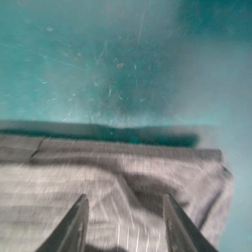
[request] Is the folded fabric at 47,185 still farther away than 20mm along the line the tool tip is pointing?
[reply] yes
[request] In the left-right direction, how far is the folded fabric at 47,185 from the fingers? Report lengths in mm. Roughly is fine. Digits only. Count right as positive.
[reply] -66
